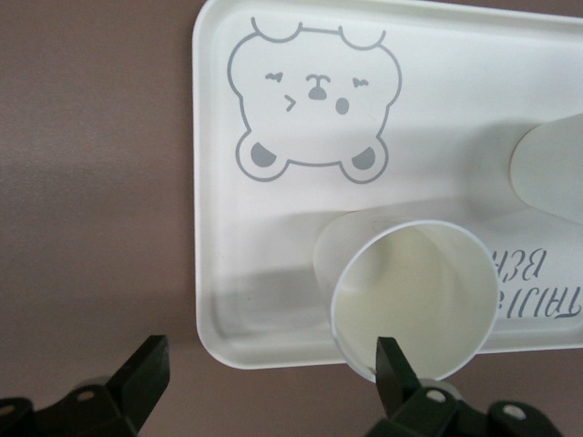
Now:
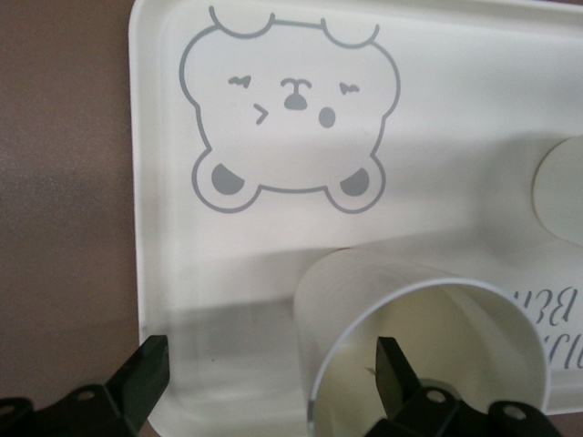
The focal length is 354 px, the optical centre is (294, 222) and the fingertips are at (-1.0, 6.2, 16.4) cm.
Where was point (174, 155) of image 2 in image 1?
[222, 135]
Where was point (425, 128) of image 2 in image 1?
[421, 115]
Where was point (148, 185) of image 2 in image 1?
[204, 160]
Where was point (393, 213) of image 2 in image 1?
[394, 184]
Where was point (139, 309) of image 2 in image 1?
[196, 257]
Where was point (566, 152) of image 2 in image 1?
[538, 135]
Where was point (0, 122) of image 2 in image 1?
[91, 109]
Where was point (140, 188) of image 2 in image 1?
[199, 162]
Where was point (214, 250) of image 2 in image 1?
[252, 211]
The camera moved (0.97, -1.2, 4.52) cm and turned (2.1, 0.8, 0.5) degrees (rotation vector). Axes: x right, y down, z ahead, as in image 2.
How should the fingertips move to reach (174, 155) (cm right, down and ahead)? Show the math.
In image 1: (222, 135)
Lens distortion: small
With the camera's turn undone = (222, 135) rotated by (-2.1, -0.8, -0.5) degrees = (217, 149)
Disparity in x = 217 − 174 = 43 px
Pixels from centre = 217 − 294 = -77 px
Depth = (focal length × move right − pixels from centre × move ahead) / disparity = (354 × 0.97 − (-77) × 4.52) / 43 = (343.38 − (-348.04)) / 43 = 691.42 / 43 = 16.1 cm
Right of the camera = (x − centre x) × depth / focal length = (174 − 294) × 16.1 / 354 = -5.5 cm
Down from the camera = (y − centre y) × depth / focal length = (155 − 222) × 16.1 / 354 = -3.0 cm
Offset = (right, down, depth) − fingertips = (-5.5, -3.0, 16.1) − (-1.0, 6.2, 16.4) = (-4.5, -9.2, -0.3) cm
If I closed now, would that point be between the fingertips? no
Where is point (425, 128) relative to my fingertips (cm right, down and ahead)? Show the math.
In image 1: (421, 115)
Lens distortion: small, but the shift is too small to rely on once the turn is undone
Depth by eye ≈ 17.8 cm
Right of the camera = (x − centre x) × depth / focal length = (425 − 294) × 17.8 / 354 = 6.6 cm
Down from the camera = (y − centre y) × depth / focal length = (128 − 222) × 17.8 / 354 = -4.7 cm
Offset = (right, down, depth) − fingertips = (6.6, -4.7, 17.8) − (-1.0, 6.2, 16.4) = (7.6, -10.9, 1.4) cm
If I closed now, would that point be between the fingertips? no
